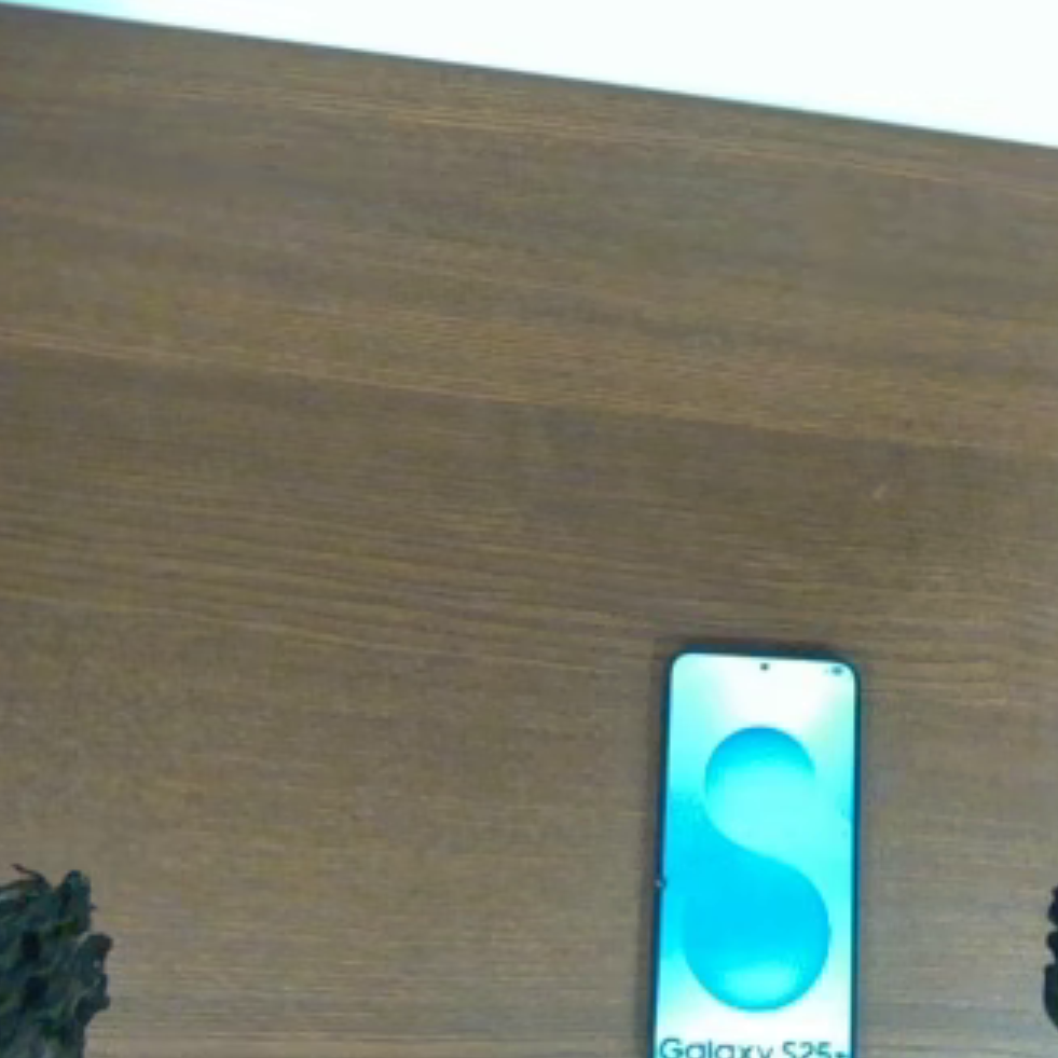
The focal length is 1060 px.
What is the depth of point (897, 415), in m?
0.441
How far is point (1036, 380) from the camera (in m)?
0.452
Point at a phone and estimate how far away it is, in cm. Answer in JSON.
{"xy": [758, 926], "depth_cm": 38.7}
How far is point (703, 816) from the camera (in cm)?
39.3
